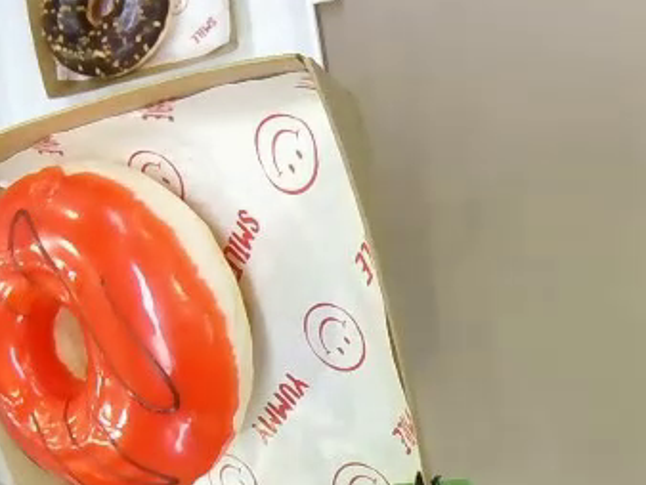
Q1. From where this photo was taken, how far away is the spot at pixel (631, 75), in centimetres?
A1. 40.1

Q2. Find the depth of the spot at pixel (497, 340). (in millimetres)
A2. 467

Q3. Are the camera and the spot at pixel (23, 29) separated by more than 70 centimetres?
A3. Nope

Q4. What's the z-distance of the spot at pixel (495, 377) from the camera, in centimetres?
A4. 47.4

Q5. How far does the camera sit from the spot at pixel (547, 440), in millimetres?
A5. 480

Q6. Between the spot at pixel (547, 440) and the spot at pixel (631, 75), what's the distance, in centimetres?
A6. 26.9

